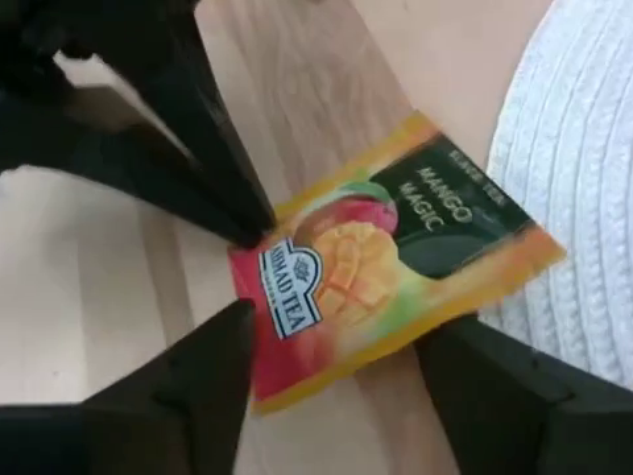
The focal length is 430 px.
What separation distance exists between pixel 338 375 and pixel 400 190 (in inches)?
1.98

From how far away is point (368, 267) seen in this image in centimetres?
10.9

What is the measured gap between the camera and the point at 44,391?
0.462 ft

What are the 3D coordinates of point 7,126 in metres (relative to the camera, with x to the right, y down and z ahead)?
(-0.071, -0.026, 0.094)

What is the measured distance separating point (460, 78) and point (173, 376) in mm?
120

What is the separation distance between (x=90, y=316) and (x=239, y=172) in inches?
3.13

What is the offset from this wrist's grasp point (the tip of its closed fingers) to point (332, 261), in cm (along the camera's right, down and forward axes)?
(-0.1, -1.3, 0.5)

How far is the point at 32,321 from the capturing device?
0.503 feet

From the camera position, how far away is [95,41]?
3.78 inches

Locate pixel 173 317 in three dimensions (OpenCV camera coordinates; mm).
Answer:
(-46, 26, 136)

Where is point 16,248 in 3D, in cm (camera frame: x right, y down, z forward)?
(-12.4, 0.5, 16.9)

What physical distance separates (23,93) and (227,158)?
0.049 meters

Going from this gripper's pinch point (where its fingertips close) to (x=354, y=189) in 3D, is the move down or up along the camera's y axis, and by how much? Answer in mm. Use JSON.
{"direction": "up", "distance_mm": 33}

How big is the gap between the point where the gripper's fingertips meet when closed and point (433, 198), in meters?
0.038

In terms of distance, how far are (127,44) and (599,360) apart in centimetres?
12.8

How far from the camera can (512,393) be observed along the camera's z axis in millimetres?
67

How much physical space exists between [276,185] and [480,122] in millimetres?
65

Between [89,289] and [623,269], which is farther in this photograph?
[89,289]

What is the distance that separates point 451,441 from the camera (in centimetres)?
8.8

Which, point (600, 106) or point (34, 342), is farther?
point (34, 342)

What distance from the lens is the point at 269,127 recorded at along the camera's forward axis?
0.495 feet

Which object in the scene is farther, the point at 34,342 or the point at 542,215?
the point at 34,342

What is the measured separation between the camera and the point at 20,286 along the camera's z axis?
0.161 meters

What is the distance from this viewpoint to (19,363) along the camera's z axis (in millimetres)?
148

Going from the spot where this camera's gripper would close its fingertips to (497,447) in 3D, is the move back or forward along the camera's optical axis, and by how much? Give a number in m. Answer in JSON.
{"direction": "back", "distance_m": 0.037}
